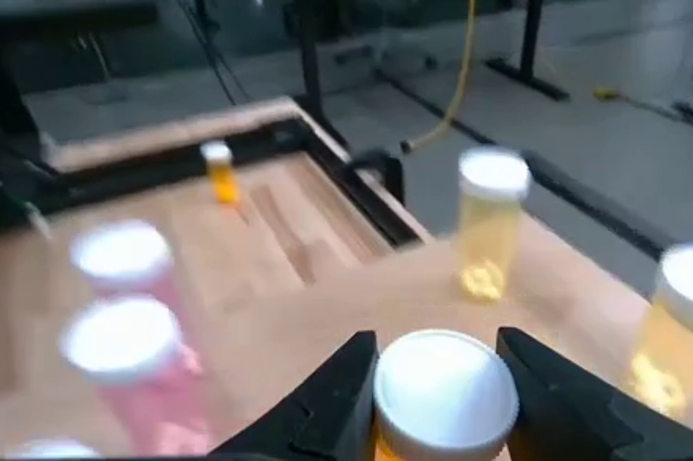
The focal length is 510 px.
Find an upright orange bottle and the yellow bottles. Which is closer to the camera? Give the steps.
Upright orange bottle: at (430, 452), depth ≈ 8.4 cm
Yellow bottles: at (490, 224), depth ≈ 20.7 cm
Compare the depths: 8.4 < 20.7
Closer to the camera: upright orange bottle
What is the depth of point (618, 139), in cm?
257.4
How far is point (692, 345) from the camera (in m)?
0.157
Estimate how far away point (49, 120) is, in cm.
280.3
